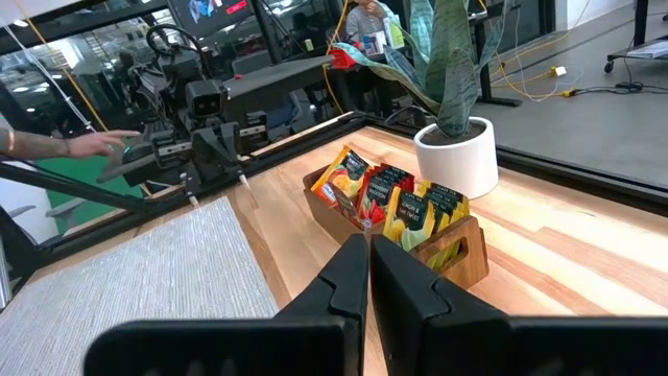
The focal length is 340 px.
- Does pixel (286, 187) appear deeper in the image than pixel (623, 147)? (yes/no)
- no
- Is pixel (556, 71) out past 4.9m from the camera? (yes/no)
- no
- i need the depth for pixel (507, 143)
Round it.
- around 2.4m
